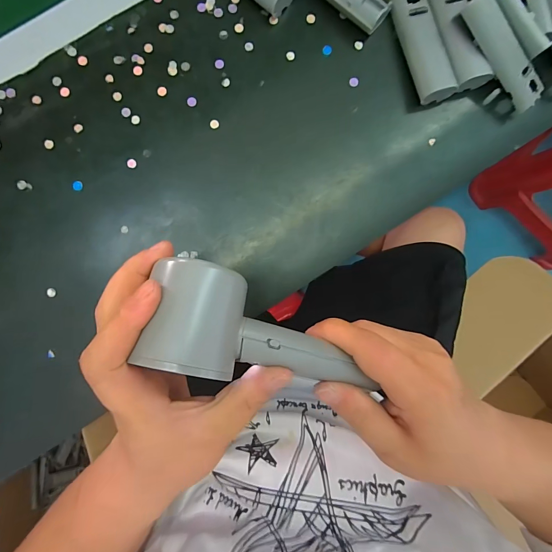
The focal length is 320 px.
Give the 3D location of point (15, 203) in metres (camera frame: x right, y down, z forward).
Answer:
(-0.232, -0.064, 0.264)

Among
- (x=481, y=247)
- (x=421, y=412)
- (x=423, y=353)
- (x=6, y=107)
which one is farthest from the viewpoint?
(x=481, y=247)

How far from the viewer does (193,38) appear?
10.90 inches

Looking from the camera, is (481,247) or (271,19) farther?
(481,247)

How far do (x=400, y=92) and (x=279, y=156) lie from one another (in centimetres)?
12.8

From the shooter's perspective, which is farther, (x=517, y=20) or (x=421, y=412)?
(x=517, y=20)

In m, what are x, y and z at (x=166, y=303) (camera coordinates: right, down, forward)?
(-0.055, 0.013, 0.157)

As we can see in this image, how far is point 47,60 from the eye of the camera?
0.27 metres

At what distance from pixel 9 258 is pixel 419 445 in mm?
348

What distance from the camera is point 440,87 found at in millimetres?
282

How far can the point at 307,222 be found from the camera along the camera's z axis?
11.44 inches

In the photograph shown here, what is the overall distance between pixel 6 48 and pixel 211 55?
19.9 cm

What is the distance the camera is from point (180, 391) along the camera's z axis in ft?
0.80

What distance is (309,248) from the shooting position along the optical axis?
294mm

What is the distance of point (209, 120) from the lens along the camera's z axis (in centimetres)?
28.0

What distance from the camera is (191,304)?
0.529 ft

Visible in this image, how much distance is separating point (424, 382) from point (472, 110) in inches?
10.72

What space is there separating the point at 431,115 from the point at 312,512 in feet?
1.18

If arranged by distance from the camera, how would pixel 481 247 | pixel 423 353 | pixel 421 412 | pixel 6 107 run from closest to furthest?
1. pixel 421 412
2. pixel 423 353
3. pixel 6 107
4. pixel 481 247

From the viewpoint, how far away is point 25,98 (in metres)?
0.27

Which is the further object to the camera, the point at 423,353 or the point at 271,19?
the point at 271,19

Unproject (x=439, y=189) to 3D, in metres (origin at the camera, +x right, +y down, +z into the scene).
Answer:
(0.151, -0.082, 0.308)

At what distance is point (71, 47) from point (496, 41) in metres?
0.37
